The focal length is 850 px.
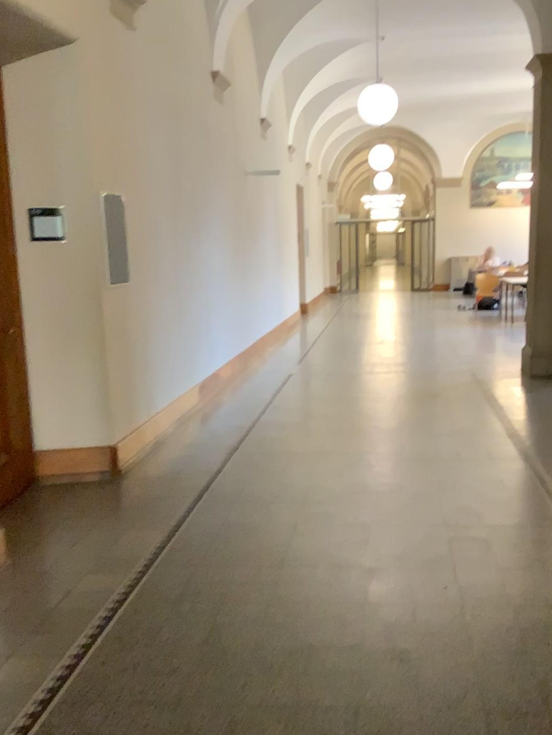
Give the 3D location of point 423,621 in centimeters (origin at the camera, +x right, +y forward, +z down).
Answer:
(58, 329, 101)

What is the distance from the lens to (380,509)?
15.0 feet

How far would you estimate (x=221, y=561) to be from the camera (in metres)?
3.99

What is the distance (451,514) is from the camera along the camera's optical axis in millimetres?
4476

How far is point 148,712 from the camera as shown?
272 centimetres

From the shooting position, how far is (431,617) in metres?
3.32

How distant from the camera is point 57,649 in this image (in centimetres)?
325

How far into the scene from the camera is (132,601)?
3.61 m

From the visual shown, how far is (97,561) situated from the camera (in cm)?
411

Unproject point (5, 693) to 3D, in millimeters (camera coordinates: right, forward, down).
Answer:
(-925, 2897, 1117)

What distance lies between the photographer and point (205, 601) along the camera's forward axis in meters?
3.57
